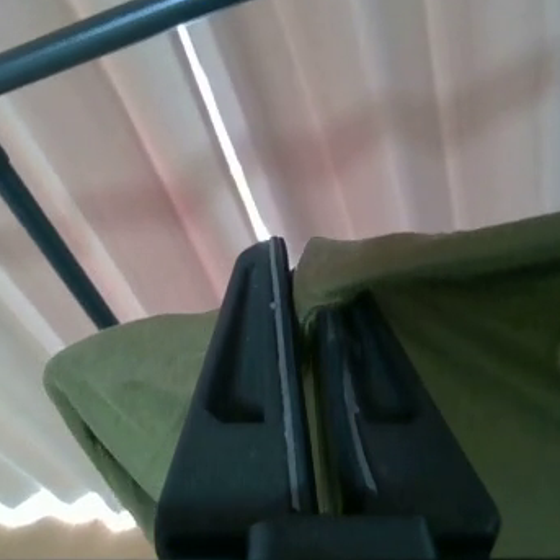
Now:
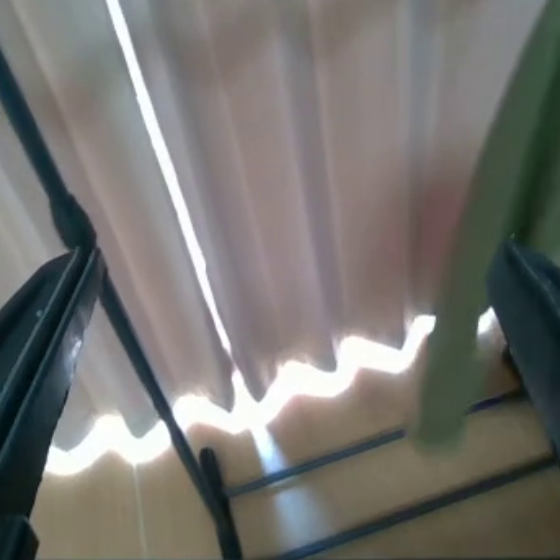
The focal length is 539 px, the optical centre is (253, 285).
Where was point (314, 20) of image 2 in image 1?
[438, 113]
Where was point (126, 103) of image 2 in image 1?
[236, 200]
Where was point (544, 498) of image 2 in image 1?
out of view
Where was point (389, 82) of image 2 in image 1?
[533, 172]
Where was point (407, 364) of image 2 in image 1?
hidden
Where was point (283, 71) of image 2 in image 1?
[402, 165]
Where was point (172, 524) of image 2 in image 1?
out of view
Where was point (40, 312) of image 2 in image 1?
on the gripper
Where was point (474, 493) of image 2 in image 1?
out of view
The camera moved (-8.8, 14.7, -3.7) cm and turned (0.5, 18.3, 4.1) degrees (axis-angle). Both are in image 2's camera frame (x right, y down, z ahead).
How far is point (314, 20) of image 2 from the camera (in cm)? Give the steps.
Match in image 1: (438, 113)
Lens distortion: small
Corrected for the turn = (438, 113) rotated by (-0.5, -18.3, -4.1) degrees = (247, 121)
Disparity in y = 121 - 20 = 101 px
Pixels from centre = 121 - 285 = -164 px
Depth = (focal length * move down - pixels from centre * move ahead) / disparity = (539 * 14.7 - (-164) * (-3.7)) / 101 = (7923.3 - 606.8) / 101 = 7316.5 / 101 = 72.4 cm
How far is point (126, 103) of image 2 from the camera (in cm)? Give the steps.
Match in image 1: (236, 200)
Lens distortion: small
Corrected for the turn = (236, 200) rotated by (-0.5, -18.3, -4.1) degrees = (49, 207)
Disparity in y = 207 - 103 = 104 px
Pixels from centre = 207 - 285 = -78 px
Depth = (focal length * move down - pixels from centre * move ahead) / disparity = (539 * 14.7 - (-78) * (-3.7)) / 104 = (7923.3 - 288.6) / 104 = 7634.7 / 104 = 73.4 cm
